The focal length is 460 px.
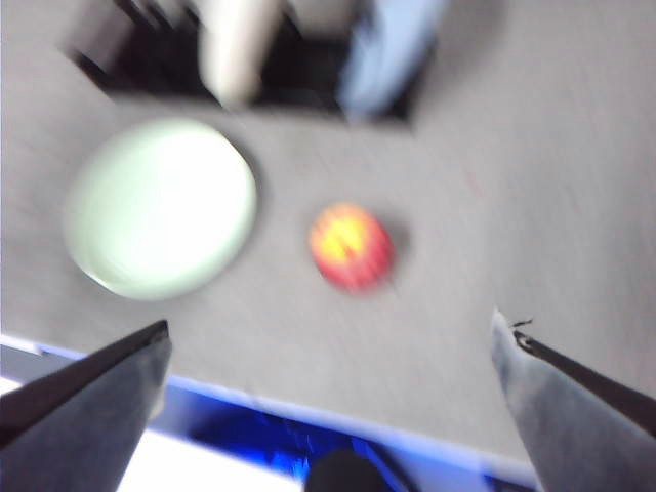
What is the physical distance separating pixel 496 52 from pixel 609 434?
50.0 centimetres

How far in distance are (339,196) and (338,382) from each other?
18.7 centimetres

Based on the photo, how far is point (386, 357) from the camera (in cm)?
41.6

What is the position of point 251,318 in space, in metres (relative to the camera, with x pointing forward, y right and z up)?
(0.452, -0.083, -0.072)

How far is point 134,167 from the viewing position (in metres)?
0.532

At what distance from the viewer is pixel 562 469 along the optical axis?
0.330ft

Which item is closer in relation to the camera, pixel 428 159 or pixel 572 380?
pixel 572 380

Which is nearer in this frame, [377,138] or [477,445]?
[477,445]

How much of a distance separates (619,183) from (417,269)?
0.662ft

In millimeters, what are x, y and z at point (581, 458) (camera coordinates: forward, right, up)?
(94, 50, -44)

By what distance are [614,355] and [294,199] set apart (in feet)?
1.067

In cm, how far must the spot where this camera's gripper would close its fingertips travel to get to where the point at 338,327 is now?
30.4

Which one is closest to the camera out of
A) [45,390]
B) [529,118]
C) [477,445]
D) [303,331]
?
[45,390]

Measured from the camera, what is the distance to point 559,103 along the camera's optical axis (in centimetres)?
46.9

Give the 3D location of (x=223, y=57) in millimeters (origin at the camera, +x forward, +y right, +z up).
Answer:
(414, -100, 167)

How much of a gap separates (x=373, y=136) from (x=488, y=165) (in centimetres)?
12.3

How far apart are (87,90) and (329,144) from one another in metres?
0.337

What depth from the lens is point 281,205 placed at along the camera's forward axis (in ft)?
1.608

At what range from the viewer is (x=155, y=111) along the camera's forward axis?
0.568 metres

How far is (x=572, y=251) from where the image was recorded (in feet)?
1.373

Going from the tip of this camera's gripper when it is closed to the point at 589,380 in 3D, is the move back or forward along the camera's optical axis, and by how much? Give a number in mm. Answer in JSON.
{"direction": "back", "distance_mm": 36}

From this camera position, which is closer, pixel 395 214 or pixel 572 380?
pixel 572 380

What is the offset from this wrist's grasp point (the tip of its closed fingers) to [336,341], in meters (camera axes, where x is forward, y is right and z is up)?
(0.295, 0.001, -0.065)

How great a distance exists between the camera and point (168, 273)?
48.3 cm

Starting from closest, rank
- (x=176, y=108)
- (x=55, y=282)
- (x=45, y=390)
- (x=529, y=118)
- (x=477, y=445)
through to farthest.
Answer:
(x=45, y=390)
(x=477, y=445)
(x=529, y=118)
(x=55, y=282)
(x=176, y=108)

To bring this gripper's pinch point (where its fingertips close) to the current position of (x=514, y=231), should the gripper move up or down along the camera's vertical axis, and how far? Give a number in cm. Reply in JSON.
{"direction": "up", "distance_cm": 3.8}

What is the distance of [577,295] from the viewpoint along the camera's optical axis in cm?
40.5
